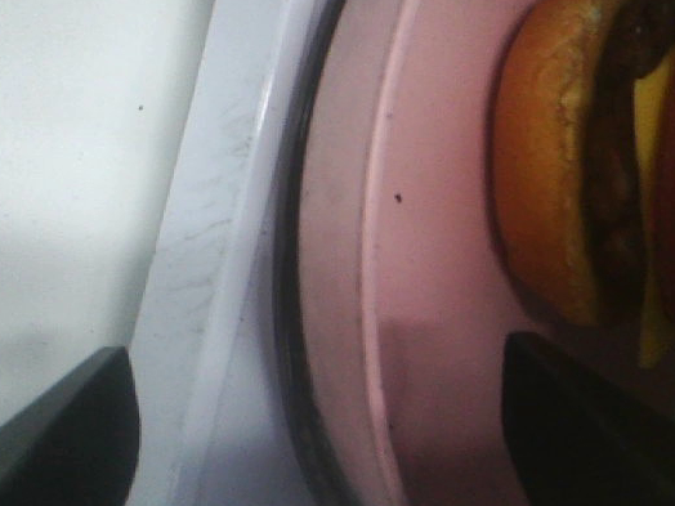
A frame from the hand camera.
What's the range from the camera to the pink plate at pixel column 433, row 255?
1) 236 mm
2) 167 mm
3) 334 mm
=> 2) 167 mm
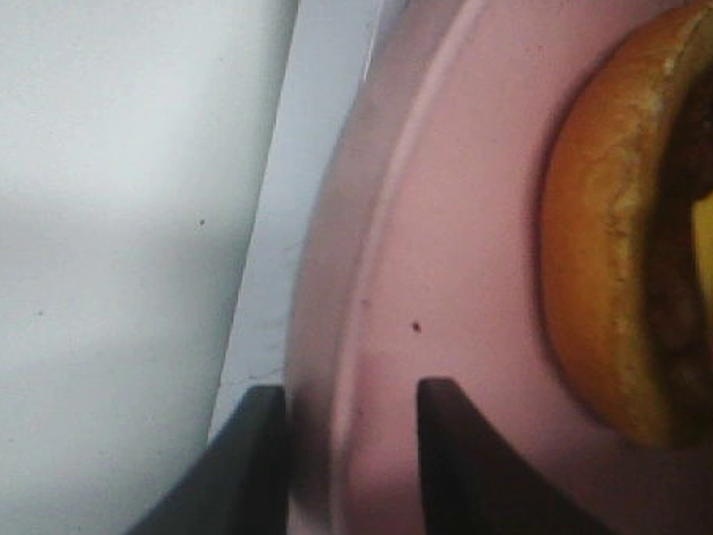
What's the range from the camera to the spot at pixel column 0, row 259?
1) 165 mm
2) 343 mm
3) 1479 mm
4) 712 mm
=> 1) 165 mm
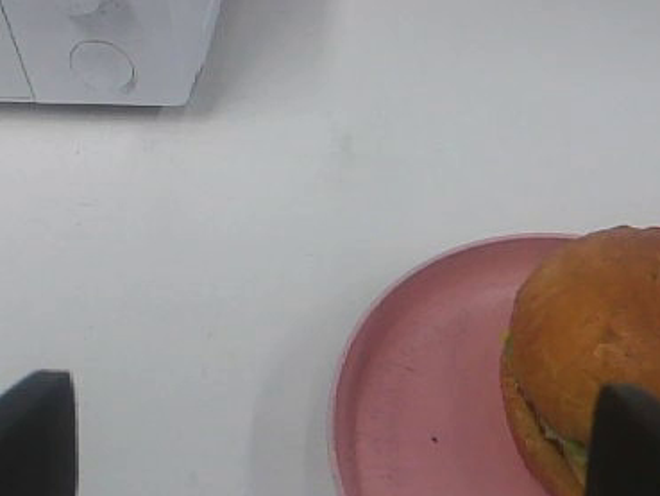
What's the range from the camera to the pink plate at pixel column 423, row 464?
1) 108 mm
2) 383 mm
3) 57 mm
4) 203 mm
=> 2) 383 mm
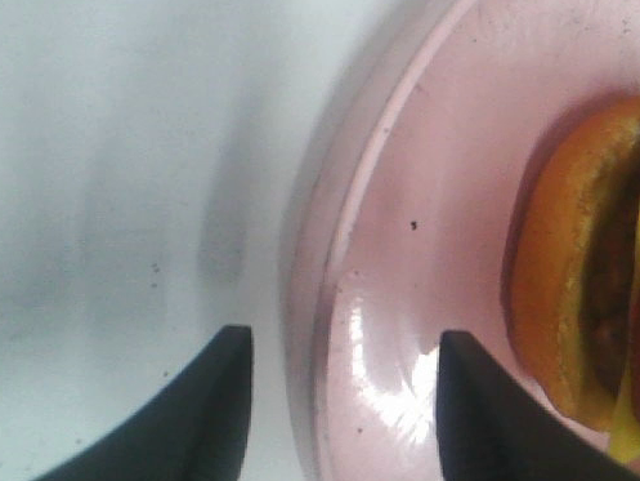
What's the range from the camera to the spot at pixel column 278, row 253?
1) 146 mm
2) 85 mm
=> 1) 146 mm
